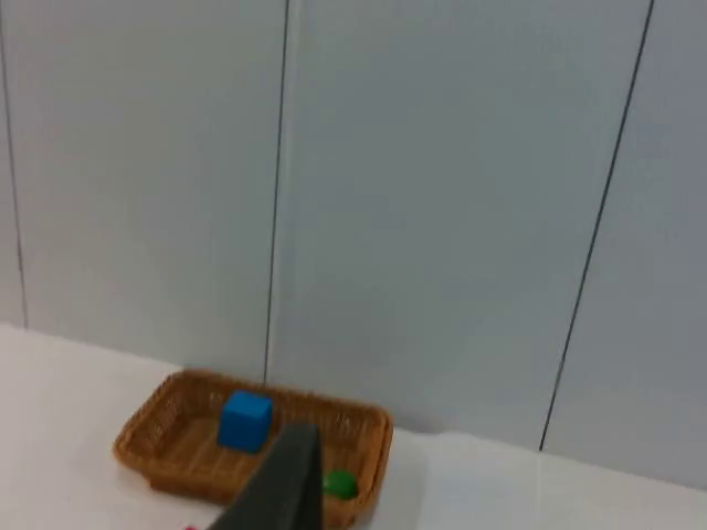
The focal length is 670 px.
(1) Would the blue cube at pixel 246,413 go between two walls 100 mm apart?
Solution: yes
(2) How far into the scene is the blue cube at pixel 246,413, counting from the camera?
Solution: 81.1 cm
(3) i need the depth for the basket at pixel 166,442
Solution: 83.2 cm
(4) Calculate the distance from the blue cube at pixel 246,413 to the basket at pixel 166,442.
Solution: 11.1 cm
